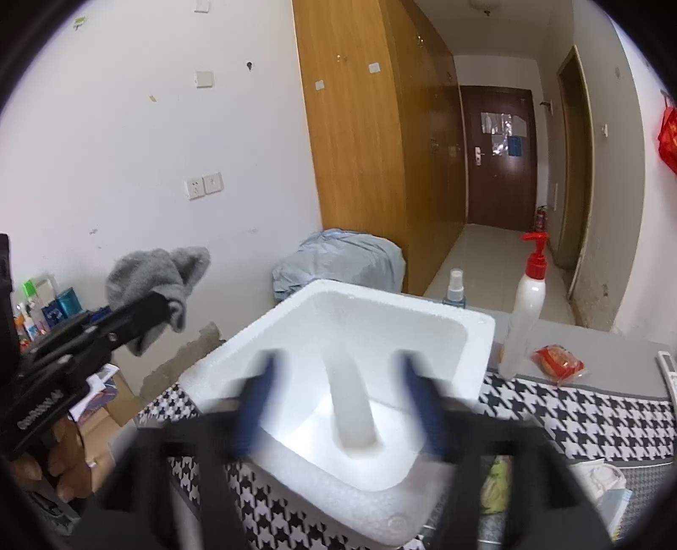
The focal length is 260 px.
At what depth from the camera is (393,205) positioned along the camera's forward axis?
4.424ft

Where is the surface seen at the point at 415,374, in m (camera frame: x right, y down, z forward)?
(0.031, 0.035, 0.097)

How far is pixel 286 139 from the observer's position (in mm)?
1269

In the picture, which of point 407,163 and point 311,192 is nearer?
point 407,163

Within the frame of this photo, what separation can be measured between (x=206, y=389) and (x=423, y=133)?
1.761m

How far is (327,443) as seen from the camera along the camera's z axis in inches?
9.78

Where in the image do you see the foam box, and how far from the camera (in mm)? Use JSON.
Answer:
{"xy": [423, 305], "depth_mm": 207}

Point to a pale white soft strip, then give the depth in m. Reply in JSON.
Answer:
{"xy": [351, 402], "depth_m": 0.292}

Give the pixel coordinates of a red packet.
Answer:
(559,362)

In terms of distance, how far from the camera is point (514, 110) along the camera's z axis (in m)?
2.205

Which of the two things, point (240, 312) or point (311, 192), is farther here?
point (311, 192)

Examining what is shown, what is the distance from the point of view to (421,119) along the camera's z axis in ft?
4.418

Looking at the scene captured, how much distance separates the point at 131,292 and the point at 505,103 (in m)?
3.969

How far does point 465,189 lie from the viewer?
123.92 inches

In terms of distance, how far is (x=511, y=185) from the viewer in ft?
9.051

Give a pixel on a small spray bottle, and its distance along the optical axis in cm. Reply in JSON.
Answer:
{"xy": [457, 288], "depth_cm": 32.5}

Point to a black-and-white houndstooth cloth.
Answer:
(571, 415)

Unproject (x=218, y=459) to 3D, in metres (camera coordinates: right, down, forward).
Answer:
(-0.033, 0.047, 0.054)

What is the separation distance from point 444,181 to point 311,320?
7.259 feet

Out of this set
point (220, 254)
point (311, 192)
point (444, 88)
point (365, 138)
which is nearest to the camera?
point (220, 254)

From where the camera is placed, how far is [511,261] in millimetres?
2206

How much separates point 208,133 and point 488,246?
287.0 cm
